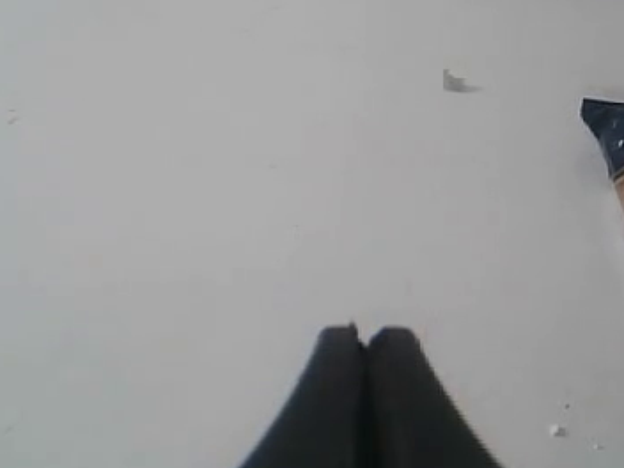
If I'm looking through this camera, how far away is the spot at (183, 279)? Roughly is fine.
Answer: 0.39 metres
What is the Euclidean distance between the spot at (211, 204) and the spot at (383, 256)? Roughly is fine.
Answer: 0.09 metres
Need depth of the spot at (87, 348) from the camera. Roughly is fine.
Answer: 0.35 metres
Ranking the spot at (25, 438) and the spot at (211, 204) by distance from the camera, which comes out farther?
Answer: The spot at (211, 204)
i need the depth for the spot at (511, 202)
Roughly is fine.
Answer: 0.44 metres
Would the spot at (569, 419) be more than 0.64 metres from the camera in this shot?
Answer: No
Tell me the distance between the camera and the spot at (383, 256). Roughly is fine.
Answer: 0.40 metres
